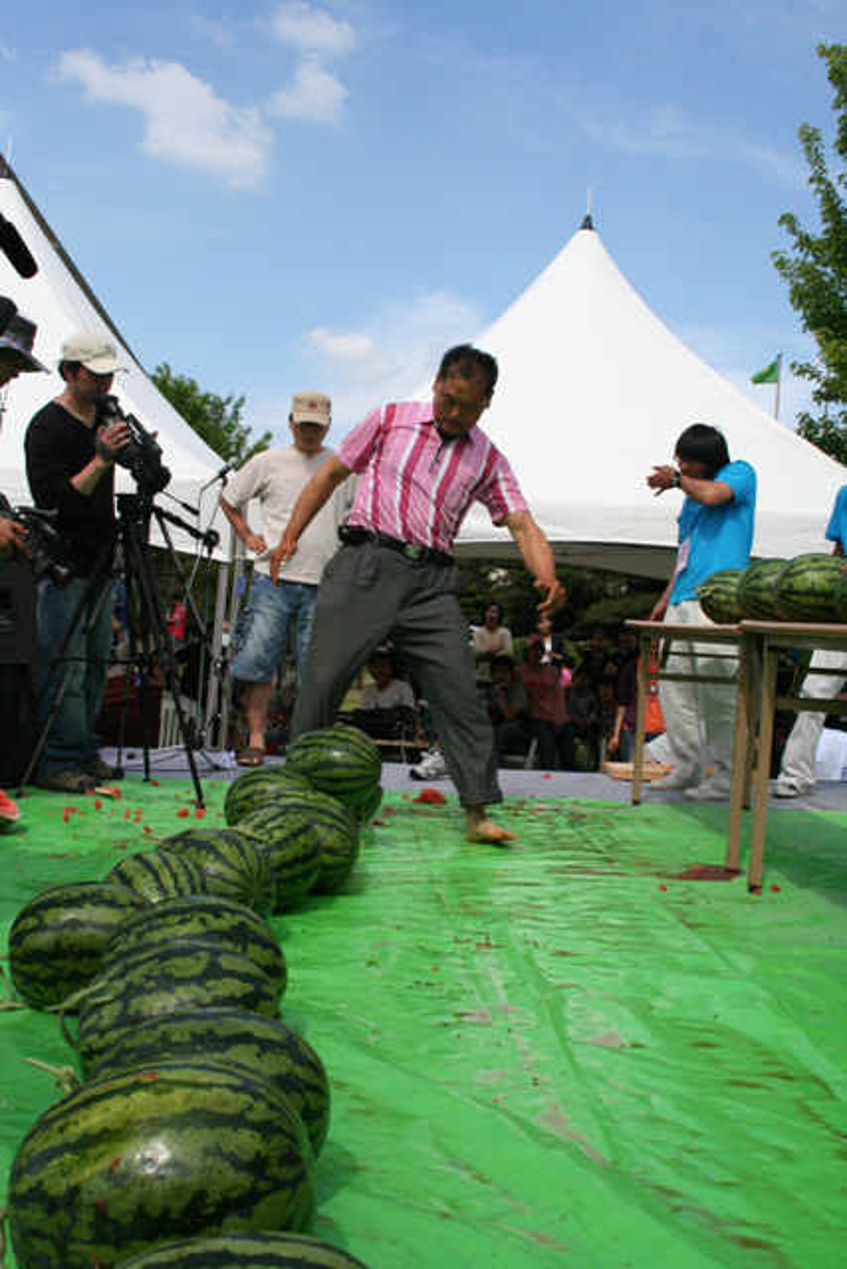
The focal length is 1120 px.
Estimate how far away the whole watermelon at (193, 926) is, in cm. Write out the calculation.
Edge pixels: (109, 939), (287, 968)
Real size ~ 31.9 cm
Size in the image = sqrt((287 - 109)**2 + (968 - 939)**2) = 180 px
Depth = focal length * real size / size in the image = 1120 * 31.9 / 180 = 198.5 cm
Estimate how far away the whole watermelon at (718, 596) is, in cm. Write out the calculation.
Edge pixels: (721, 570), (721, 624)
Real size ~ 23.2 cm
Size in the image = 624 - 570 = 54 px
Depth = focal length * real size / size in the image = 1120 * 23.2 / 54 = 481.2 cm
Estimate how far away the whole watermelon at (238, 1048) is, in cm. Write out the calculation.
Edge pixels: (102, 1054), (327, 1134)
Real size ~ 31.2 cm
Size in the image = sqrt((327 - 102)**2 + (1134 - 1054)**2) = 239 px
Depth = focal length * real size / size in the image = 1120 * 31.2 / 239 = 146.2 cm
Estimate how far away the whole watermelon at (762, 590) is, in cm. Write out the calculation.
Edge pixels: (762, 559), (762, 621)
Real size ~ 23.3 cm
Size in the image = 621 - 559 = 62 px
Depth = focal length * real size / size in the image = 1120 * 23.3 / 62 = 420.9 cm
